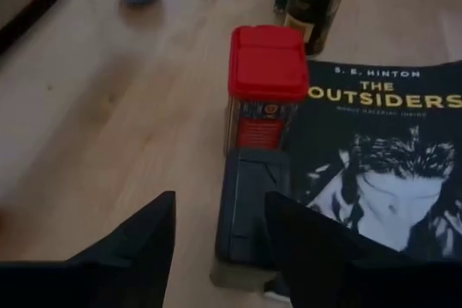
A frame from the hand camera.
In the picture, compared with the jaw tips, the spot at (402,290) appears lower.
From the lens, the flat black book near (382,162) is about 8 inches away.
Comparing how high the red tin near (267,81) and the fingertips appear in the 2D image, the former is higher.
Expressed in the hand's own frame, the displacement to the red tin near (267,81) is 1 inch right, 2 inches up and 3 inches forward.
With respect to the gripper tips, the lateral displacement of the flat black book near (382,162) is 5 inches right.
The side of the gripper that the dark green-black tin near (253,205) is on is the right.
